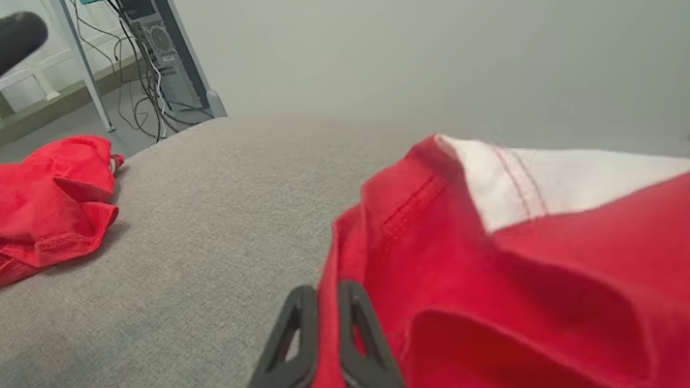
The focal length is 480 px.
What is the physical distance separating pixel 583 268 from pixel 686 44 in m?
0.49

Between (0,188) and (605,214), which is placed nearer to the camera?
(605,214)

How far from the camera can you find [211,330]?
21.9 cm

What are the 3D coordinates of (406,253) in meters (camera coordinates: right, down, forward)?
(0.017, 0.017, 0.135)

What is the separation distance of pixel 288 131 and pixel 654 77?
38.4 cm

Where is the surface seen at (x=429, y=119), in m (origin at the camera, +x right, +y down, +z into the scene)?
(0.127, -0.112, 0.750)

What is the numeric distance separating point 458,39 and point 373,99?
192 mm

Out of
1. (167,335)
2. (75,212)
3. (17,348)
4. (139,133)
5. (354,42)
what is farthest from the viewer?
(139,133)

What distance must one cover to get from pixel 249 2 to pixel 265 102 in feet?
0.63

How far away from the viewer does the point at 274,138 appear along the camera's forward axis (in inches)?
17.52

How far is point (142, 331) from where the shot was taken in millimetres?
234

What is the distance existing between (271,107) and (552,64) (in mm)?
574

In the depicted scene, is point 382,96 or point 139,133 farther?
point 139,133

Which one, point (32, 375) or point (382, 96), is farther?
point (382, 96)

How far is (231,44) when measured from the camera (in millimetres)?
978

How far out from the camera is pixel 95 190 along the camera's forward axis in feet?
1.21

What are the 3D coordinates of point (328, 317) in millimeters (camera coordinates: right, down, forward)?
(-3, 23, 87)

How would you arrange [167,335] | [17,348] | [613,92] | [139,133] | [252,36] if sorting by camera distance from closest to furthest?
[167,335], [17,348], [613,92], [252,36], [139,133]

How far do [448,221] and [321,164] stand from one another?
0.23 meters

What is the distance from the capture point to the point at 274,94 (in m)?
0.97

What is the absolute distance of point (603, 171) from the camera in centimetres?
13.1

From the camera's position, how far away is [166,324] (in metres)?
0.23

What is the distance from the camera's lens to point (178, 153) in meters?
0.48
